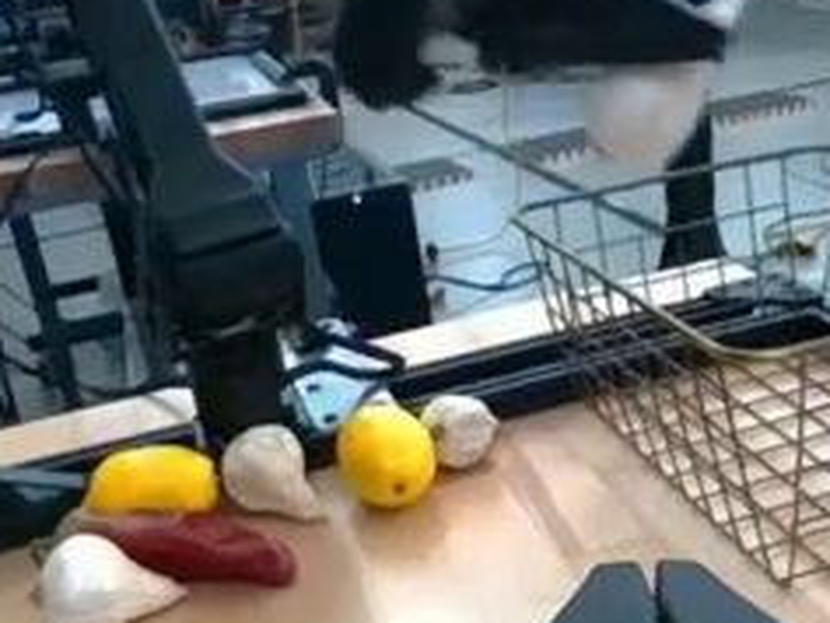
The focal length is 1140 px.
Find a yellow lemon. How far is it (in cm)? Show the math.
Location: (383, 449)
Edge pixels: (350, 420), (422, 491)
Size in pixels = √((422 − 350)² + (491 − 420)²) = 101 px
Real size ≈ 5.6 cm
Depth = focal length × real size ÷ size in pixels = 1140 × 5.6 ÷ 101 = 63.2 cm
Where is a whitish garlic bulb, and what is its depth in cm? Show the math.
Location: (260, 467)
Edge pixels: (249, 429), (278, 511)
Size in pixels = √((278 − 249)² + (511 − 429)²) = 87 px
Real size ≈ 4.9 cm
Depth = focal length × real size ÷ size in pixels = 1140 × 4.9 ÷ 87 = 64.2 cm
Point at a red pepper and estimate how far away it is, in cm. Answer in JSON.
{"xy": [197, 547], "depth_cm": 56.1}
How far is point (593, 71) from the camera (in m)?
0.41
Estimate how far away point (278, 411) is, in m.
0.66
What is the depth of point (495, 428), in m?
0.70
